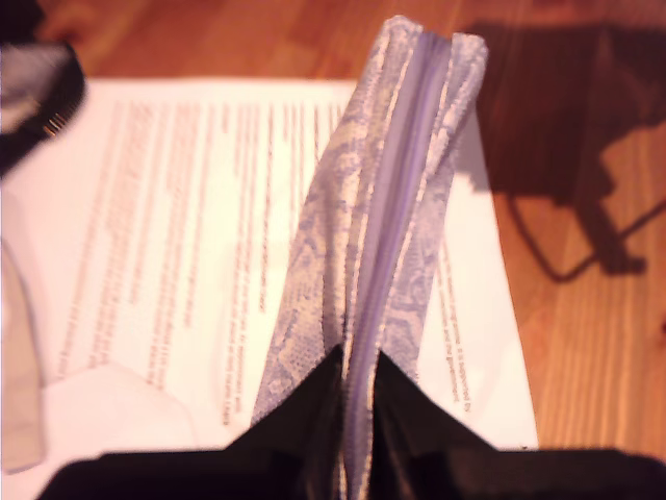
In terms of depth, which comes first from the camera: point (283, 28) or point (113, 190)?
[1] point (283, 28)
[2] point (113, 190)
2
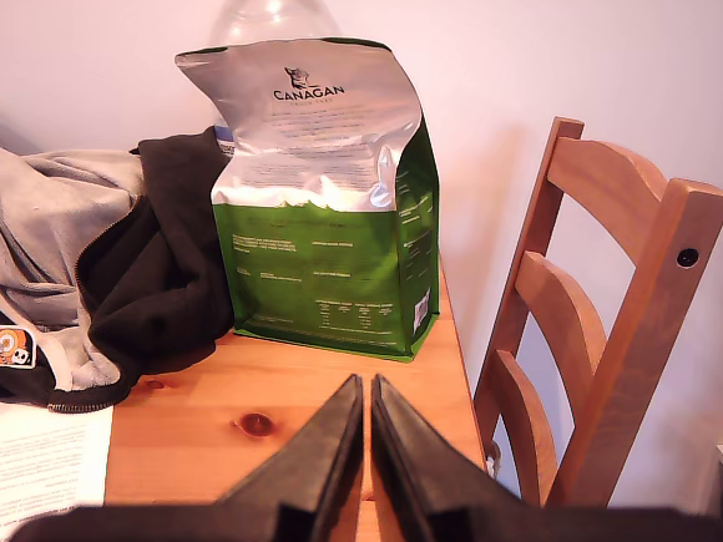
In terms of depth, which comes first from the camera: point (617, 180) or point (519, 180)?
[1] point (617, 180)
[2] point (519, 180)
1
